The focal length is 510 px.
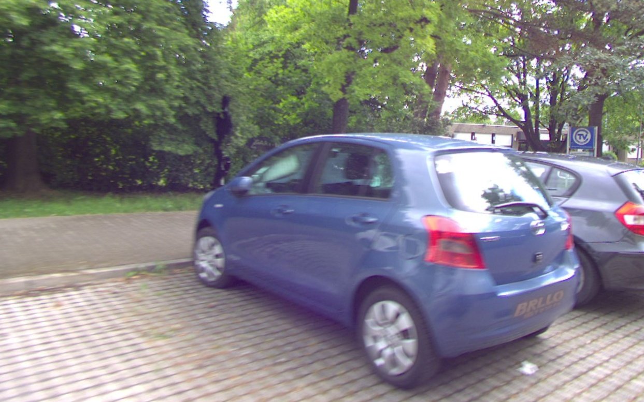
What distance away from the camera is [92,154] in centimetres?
1382

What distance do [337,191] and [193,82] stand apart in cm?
723

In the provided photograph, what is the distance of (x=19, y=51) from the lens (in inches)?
314

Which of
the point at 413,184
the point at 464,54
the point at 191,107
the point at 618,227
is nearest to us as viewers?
the point at 413,184

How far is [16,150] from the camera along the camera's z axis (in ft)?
37.9

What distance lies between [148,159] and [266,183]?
1047cm

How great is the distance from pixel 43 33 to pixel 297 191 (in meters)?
5.65

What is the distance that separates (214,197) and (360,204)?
2037mm

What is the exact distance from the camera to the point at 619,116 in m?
32.3

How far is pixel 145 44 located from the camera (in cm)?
874

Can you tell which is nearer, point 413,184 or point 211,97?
point 413,184

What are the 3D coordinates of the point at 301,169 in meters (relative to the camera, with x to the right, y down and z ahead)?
(-0.16, -0.24, 4.09)

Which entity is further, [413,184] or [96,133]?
[96,133]

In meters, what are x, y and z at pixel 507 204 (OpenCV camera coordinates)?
(1.13, 0.02, 3.11)

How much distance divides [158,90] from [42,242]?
464 centimetres

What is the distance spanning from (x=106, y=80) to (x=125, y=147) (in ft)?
17.7

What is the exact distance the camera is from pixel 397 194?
3.21 meters

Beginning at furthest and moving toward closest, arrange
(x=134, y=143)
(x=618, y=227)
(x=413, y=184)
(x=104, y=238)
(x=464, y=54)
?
(x=134, y=143) → (x=464, y=54) → (x=104, y=238) → (x=618, y=227) → (x=413, y=184)

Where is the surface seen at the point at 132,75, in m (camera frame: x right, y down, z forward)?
(-3.08, -1.99, 8.42)

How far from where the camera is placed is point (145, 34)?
8.69 metres

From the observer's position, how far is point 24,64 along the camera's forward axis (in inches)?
334

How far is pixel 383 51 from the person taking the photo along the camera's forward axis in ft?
38.0

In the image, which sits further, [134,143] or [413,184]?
[134,143]
